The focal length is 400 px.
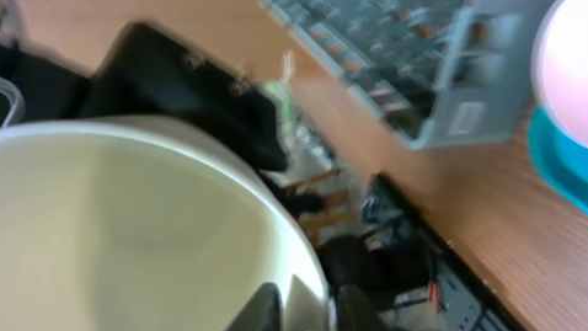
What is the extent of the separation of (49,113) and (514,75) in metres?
0.33

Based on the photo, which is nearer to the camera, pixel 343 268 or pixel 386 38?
pixel 343 268

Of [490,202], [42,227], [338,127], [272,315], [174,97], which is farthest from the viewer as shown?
[338,127]

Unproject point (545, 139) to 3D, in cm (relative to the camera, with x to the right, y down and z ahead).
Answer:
(21.8, -2.2, 33.6)

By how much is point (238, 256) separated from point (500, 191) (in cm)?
36.0

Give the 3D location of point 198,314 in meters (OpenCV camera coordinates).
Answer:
(-0.030, 0.047, 0.127)

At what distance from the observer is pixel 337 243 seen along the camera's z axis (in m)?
0.46

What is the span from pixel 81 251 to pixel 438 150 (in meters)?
0.43

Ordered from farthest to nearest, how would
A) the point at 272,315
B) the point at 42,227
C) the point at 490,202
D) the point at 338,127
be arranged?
the point at 338,127 > the point at 490,202 > the point at 42,227 > the point at 272,315

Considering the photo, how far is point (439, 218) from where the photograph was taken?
49.9 centimetres

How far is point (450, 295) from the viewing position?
46.7 centimetres

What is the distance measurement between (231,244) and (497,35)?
0.28 m

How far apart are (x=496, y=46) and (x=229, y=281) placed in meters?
0.29

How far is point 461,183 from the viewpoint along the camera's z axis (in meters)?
0.45

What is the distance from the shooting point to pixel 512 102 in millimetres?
347

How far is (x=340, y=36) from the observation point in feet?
1.78

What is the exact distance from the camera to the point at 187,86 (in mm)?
158

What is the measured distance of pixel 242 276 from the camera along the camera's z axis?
0.12m

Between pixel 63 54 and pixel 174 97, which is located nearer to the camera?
pixel 174 97

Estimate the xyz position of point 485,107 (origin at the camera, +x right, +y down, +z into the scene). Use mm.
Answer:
(167, -51, 342)

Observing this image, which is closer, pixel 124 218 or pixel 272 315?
pixel 272 315

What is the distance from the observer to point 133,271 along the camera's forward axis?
12.9cm

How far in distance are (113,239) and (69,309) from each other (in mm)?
24
